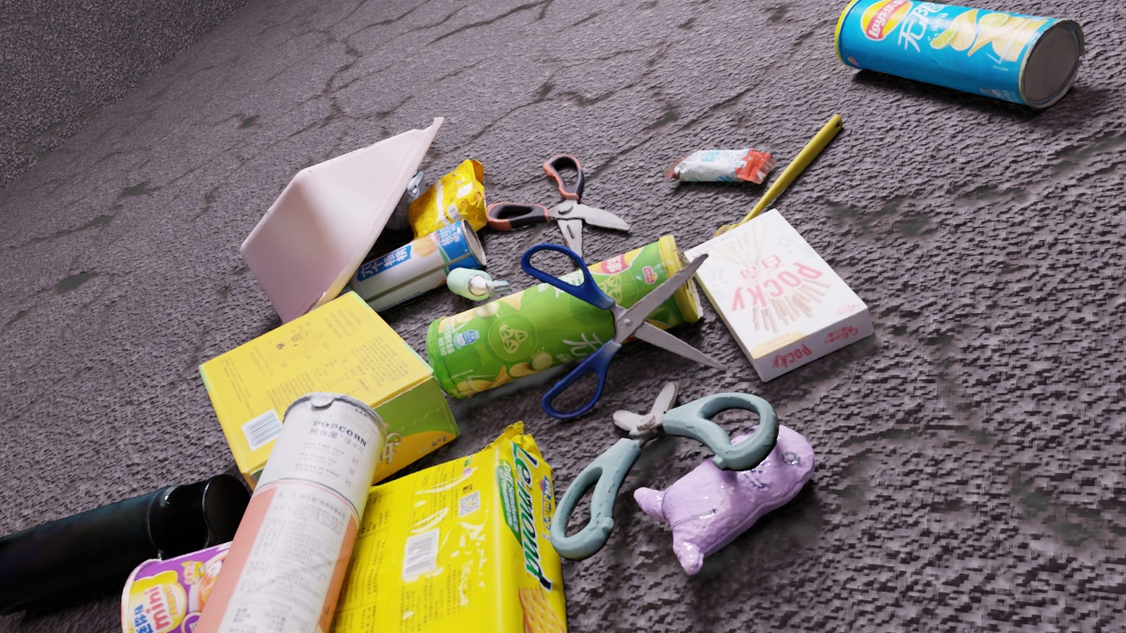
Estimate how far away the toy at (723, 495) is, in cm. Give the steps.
Edges: (672, 548), (813, 449)
Physical size across the line of sight ≈ 10.4 cm
Size in the image = √((813 − 672)² + (548 − 449)²) = 172 px
Focal length ≈ 810 px
Distance from the camera = focal length × physical size ÷ size in the image = 810 × 10.4 ÷ 172 = 49.0 cm
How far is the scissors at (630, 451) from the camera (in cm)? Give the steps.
Edges: (550, 533), (774, 410)
Physical size across the line of sight ≈ 16.0 cm
Size in the image = √((774 − 550)² + (533 − 410)²) = 256 px
Distance from the camera = focal length × physical size ÷ size in the image = 810 × 16.0 ÷ 256 = 50.6 cm
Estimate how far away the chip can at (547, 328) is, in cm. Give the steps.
Edges: (425, 349), (692, 259)
Physical size across the line of sight ≈ 22.7 cm
Size in the image = √((692 − 425)² + (349 − 259)²) = 282 px
Distance from the camera = focal length × physical size ÷ size in the image = 810 × 22.7 ÷ 282 = 65.2 cm
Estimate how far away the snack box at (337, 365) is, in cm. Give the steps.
Edges: (235, 462), (430, 366)
Physical size across the line of sight ≈ 18.4 cm
Size in the image = √((430 − 235)² + (462 − 366)²) = 217 px
Distance from the camera = focal length × physical size ÷ size in the image = 810 × 18.4 ÷ 217 = 68.7 cm
